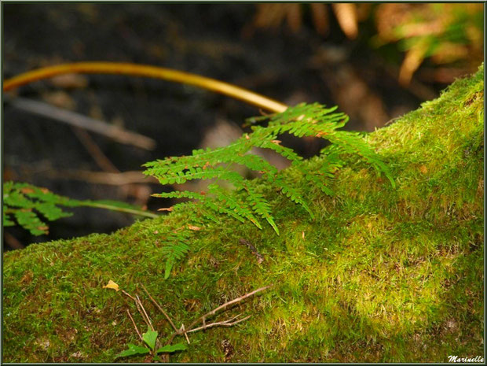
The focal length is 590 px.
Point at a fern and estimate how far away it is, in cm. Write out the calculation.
Pixel: (243, 155)
Opposite edges: (155, 195), (360, 138)
Size in the image = √((360 - 155)² + (195 - 138)²) = 213 px
Actual size ≈ 19.2 cm
Depth = focal length × actual size / size in the image = 590 × 19.2 / 213 = 53.2 cm
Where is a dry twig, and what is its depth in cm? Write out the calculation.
Pixel: (214, 312)
Opposite edges: (167, 341), (271, 286)
Size in the image = √((271 - 167)² + (341 - 286)²) = 118 px
Actual size ≈ 9.2 cm
Depth = focal length × actual size / size in the image = 590 × 9.2 / 118 = 46.0 cm
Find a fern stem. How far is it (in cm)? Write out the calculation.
Pixel: (119, 208)
Opposite edges: (79, 201), (159, 216)
Size in the image = √((159 - 79)² + (216 - 201)²) = 81 px
Actual size ≈ 10.1 cm
Depth = focal length × actual size / size in the image = 590 × 10.1 / 81 = 73.6 cm
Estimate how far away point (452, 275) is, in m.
0.470
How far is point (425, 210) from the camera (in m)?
0.493
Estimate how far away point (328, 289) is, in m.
0.474
